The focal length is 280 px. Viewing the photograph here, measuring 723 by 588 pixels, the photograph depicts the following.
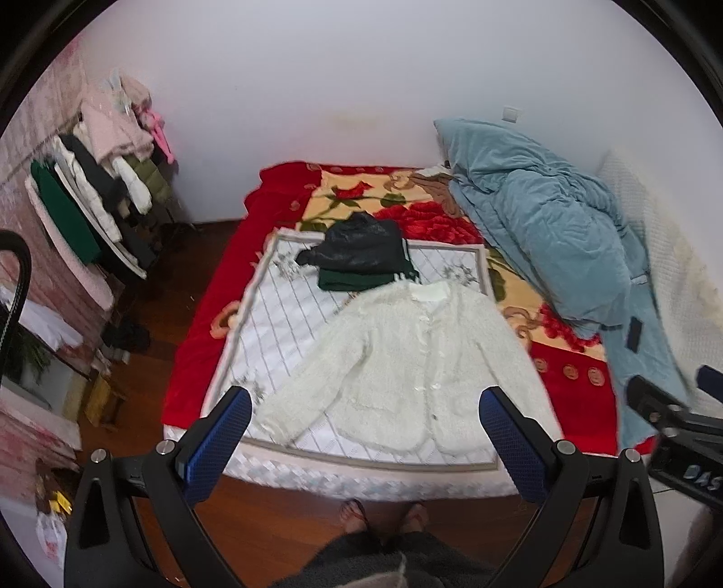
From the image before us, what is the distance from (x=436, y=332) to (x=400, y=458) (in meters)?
0.483

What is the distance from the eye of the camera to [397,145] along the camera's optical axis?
1472 mm

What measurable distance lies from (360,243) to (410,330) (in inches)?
15.99

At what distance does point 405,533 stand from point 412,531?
4.2 centimetres

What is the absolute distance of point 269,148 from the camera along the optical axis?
1.475 m

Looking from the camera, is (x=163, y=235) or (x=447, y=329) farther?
(x=163, y=235)

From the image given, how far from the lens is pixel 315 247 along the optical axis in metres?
1.100

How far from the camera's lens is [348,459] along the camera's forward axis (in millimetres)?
763

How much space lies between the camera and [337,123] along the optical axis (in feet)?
4.462

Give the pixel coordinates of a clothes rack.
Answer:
(90, 198)

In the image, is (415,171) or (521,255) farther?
(415,171)

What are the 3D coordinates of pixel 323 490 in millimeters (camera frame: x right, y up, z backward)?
(-113, -605, -750)

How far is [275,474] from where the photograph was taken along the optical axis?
0.733 metres

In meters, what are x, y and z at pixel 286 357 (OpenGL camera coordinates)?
(-0.263, -0.193, -0.980)

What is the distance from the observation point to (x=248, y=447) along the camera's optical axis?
2.482 ft

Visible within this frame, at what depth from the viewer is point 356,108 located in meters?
1.271

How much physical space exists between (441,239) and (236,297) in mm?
999

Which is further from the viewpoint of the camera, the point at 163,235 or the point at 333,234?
the point at 163,235
